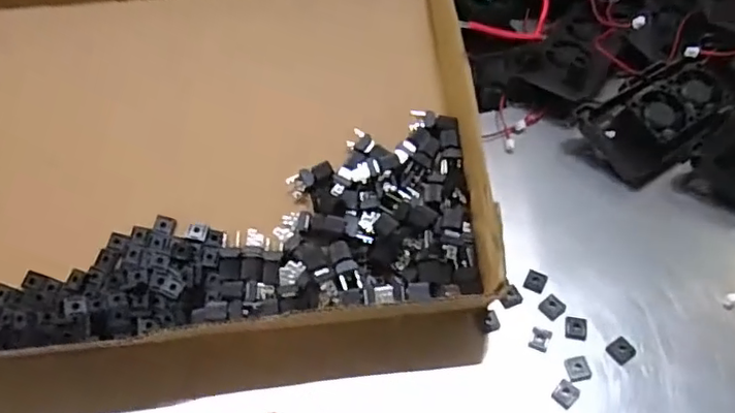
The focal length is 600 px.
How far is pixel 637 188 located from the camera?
1.460ft

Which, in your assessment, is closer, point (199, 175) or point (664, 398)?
point (664, 398)

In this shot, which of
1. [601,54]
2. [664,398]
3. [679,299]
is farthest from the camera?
[601,54]

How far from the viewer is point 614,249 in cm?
41.4

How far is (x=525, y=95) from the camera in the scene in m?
0.50

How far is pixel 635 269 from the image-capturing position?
0.40m

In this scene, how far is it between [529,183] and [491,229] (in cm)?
10.8

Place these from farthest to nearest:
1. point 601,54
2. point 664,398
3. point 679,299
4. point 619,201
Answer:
point 601,54
point 619,201
point 679,299
point 664,398

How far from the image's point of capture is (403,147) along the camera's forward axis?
425 mm

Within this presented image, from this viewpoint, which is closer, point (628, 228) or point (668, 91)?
point (628, 228)

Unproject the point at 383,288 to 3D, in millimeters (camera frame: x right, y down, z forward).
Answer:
(10, 51, 375)

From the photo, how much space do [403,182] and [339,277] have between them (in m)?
0.08

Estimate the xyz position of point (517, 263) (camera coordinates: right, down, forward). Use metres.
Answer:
(0.102, 0.039, 0.412)

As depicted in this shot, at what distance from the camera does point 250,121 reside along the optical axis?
589 mm

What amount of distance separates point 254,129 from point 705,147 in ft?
1.28

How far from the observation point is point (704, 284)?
1.280 feet

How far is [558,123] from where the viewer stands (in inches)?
18.94

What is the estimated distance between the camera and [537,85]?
1.637ft

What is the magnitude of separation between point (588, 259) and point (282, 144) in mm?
323

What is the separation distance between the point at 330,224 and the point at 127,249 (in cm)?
14.0

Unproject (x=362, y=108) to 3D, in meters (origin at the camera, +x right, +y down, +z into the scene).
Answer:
(-0.004, -0.091, 0.566)

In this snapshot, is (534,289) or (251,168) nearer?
(534,289)

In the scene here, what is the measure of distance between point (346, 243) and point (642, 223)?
0.687ft
